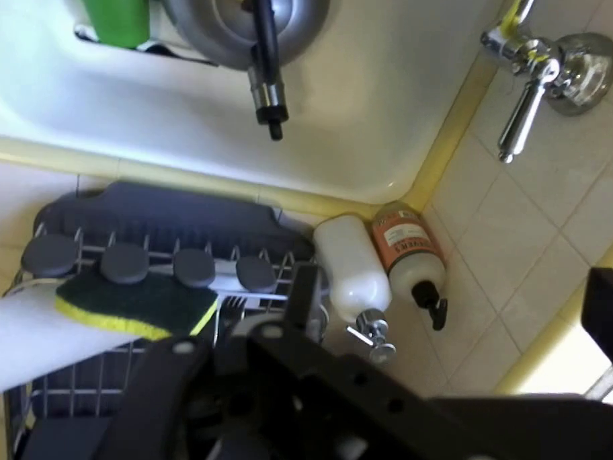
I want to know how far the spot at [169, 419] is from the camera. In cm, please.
The depth is 9 centimeters.

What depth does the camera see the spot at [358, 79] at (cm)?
70 centimeters, roughly.

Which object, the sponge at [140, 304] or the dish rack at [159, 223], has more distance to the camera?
The dish rack is the more distant one.

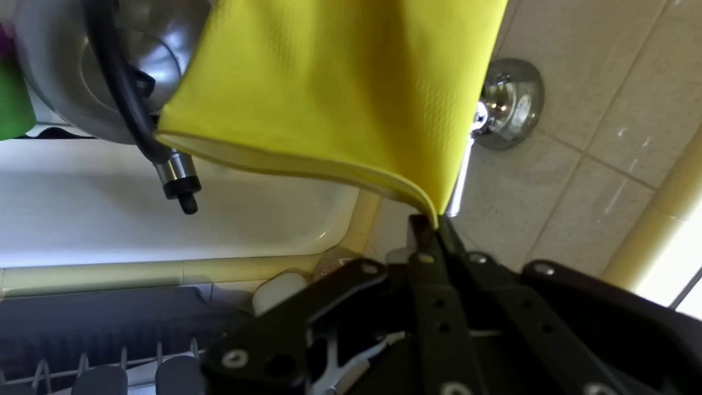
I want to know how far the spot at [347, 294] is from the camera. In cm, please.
The depth is 11 centimeters.

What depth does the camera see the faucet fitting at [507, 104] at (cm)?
30 centimeters, roughly.

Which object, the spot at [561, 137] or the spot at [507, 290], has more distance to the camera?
The spot at [561, 137] is the more distant one.

